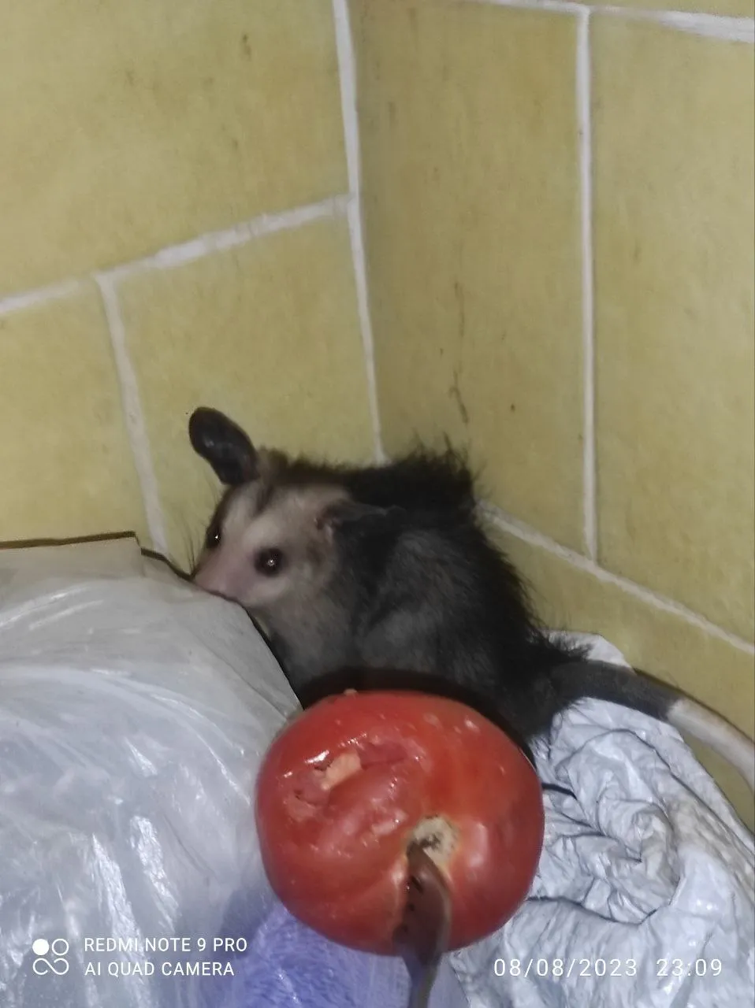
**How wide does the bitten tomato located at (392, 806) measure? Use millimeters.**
My estimate is 73 mm.

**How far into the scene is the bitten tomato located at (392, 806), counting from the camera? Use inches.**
Somewhere near 16.5 in.

